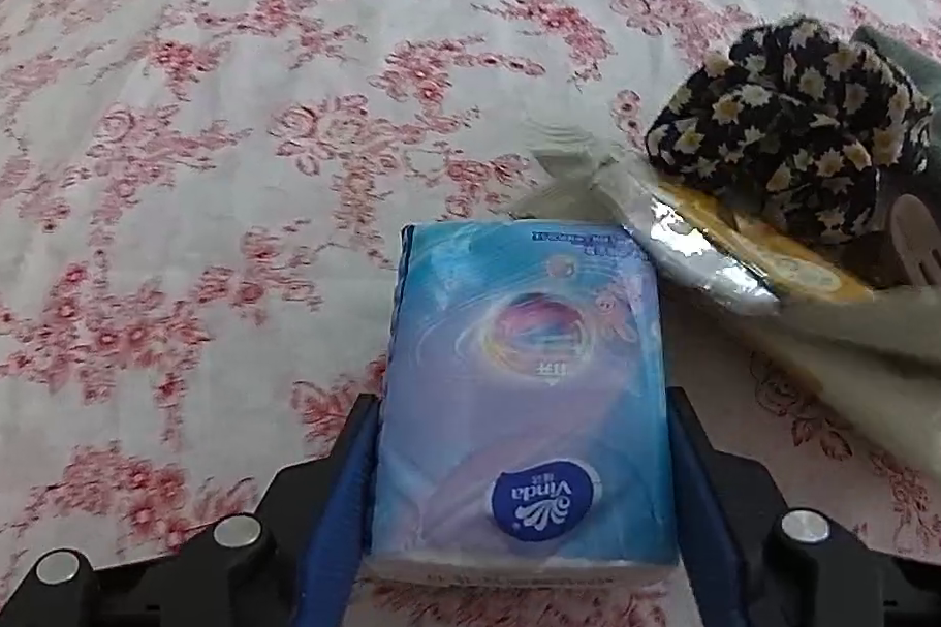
the blue Vinda tissue pack @ (523, 443) span across (metres): 0.050
depth to the blue Vinda tissue pack @ (523, 443) (metres): 0.105
